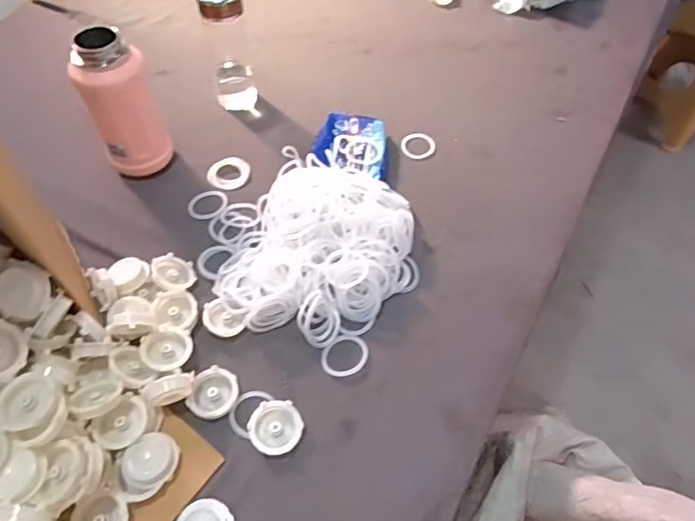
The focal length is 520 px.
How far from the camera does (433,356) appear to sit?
64.7cm

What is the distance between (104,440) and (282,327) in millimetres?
236

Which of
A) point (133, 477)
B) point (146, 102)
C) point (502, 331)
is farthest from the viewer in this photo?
point (146, 102)

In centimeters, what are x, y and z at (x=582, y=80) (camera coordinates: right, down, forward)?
(46.3, -35.6, 102.2)

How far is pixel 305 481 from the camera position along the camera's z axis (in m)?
0.561

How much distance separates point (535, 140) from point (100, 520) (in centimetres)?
83.0

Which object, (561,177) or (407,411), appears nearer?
(407,411)

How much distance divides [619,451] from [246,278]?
42.91 inches

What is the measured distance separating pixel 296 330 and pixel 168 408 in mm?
177

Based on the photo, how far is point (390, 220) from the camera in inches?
28.39

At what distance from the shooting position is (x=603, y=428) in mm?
1276

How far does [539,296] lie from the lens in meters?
0.719

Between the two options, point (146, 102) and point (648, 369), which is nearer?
point (146, 102)

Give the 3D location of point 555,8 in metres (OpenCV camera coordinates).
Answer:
(0.468, -0.569, 1.165)

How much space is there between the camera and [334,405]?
2.000 ft

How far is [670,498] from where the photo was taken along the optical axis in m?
0.574

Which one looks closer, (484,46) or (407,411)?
(407,411)

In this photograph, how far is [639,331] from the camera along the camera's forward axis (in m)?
1.521

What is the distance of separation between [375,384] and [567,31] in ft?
3.053

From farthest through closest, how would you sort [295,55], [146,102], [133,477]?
1. [295,55]
2. [146,102]
3. [133,477]

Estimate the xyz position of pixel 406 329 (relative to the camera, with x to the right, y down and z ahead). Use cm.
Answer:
(7.7, 9.0, 67.1)

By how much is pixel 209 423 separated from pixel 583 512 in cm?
45.6

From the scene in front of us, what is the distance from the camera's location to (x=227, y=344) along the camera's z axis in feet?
2.143
